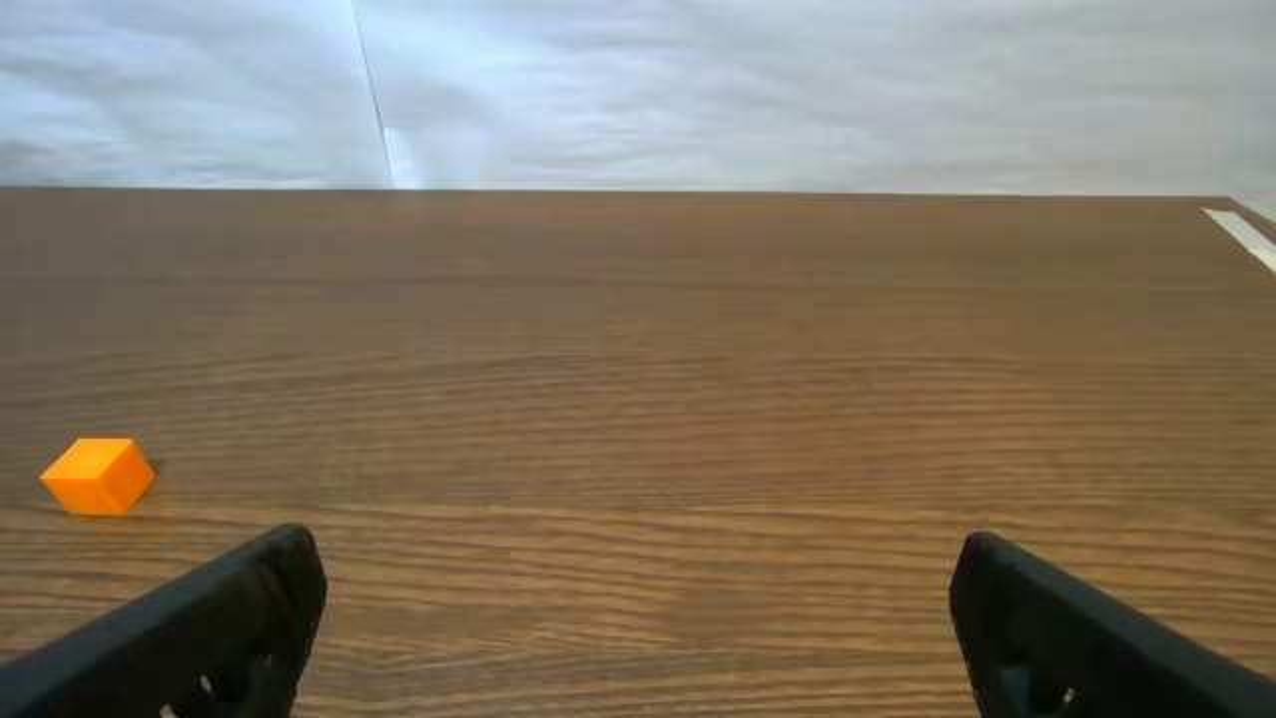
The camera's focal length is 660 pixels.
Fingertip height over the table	0.162 meters
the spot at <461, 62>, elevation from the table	0.112 meters
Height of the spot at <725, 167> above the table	0.024 meters
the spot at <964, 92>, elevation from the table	0.092 meters
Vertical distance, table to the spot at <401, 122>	0.062 meters
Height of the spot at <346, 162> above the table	0.025 meters
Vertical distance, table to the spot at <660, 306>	0.000 meters
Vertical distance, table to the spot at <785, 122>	0.065 meters
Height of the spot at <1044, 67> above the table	0.113 meters
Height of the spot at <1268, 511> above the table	0.000 meters
